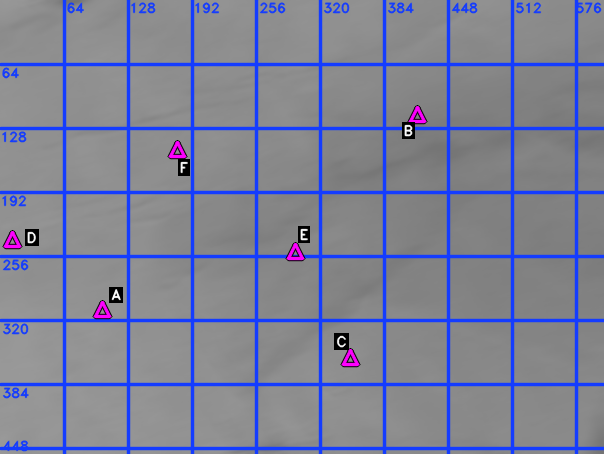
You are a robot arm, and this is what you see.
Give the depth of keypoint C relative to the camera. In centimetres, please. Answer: 26.5 cm
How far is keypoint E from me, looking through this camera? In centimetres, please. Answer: 28.0 cm
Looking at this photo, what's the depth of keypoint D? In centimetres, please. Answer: 30.6 cm
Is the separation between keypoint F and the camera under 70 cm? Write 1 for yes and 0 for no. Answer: 1
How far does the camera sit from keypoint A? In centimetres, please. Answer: 28.8 cm
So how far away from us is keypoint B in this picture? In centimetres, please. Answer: 28.5 cm
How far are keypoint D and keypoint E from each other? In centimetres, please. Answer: 10.0 cm
